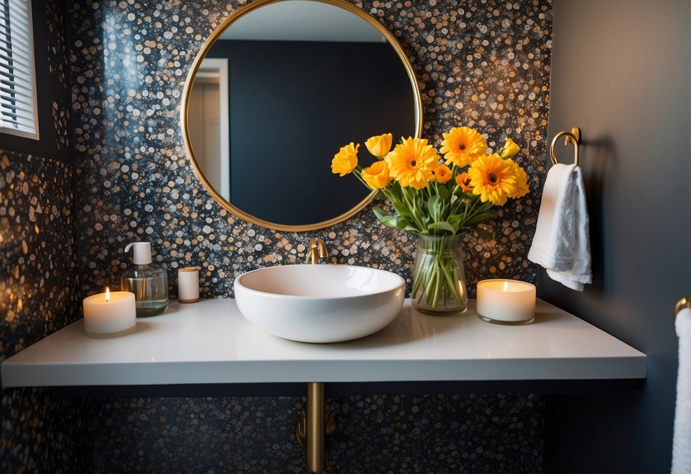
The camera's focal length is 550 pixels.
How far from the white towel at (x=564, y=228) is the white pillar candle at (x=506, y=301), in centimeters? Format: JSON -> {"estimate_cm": 20.1}
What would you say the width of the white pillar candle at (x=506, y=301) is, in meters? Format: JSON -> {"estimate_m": 0.127}
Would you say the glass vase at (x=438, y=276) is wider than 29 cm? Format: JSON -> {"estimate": false}
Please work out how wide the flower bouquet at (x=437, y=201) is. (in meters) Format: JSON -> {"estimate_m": 0.391}
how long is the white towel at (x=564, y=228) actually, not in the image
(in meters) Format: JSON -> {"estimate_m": 0.266}
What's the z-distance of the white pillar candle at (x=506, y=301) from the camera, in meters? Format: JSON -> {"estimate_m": 1.207}
